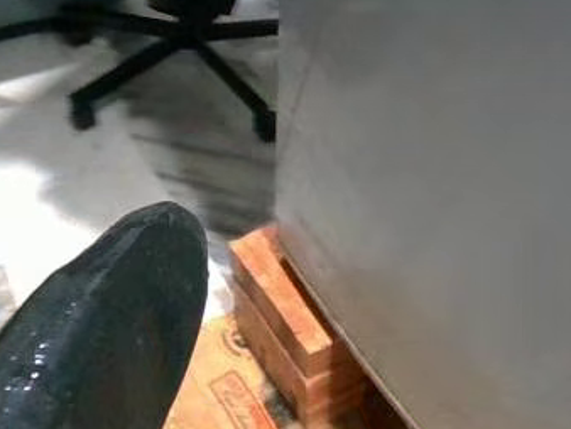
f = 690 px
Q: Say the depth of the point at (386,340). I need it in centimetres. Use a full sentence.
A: Measured from the camera, the point at (386,340) is 65.5 cm away.
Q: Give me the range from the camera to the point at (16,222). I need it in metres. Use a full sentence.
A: The distance between the lens and the point at (16,222) is 1.133 m.
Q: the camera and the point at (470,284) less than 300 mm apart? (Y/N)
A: N
